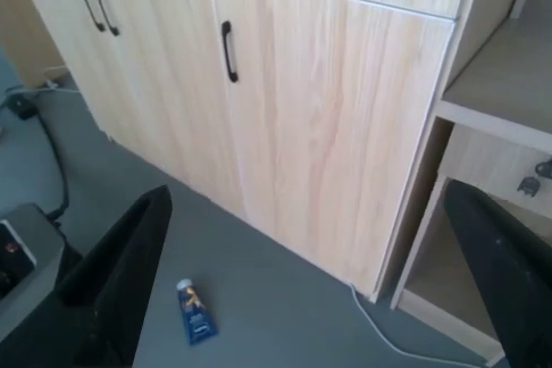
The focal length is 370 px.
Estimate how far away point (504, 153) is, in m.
0.557
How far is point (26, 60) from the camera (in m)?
1.627
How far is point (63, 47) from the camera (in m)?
1.173
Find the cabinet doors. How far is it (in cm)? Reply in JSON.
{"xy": [283, 125], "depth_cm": 79.2}
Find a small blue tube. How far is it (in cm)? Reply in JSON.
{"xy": [197, 315], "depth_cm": 105.6}
